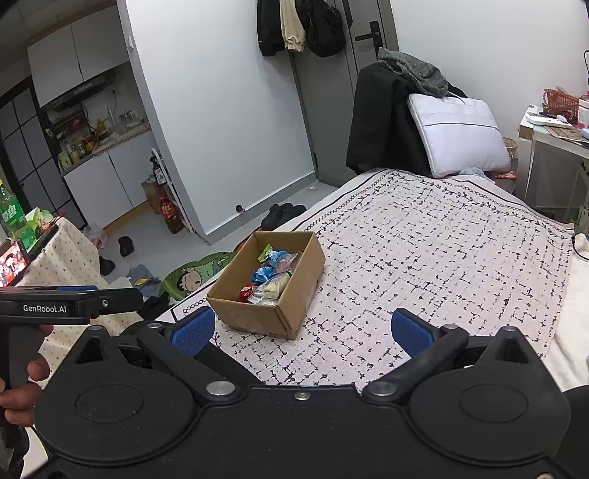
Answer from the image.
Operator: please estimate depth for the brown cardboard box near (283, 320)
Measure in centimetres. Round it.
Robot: about 43 centimetres
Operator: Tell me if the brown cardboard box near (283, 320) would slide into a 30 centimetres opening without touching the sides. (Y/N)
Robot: Y
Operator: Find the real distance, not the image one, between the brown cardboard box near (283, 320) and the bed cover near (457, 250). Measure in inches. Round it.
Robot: about 15 inches
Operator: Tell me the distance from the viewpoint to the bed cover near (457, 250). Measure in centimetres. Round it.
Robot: about 52 centimetres
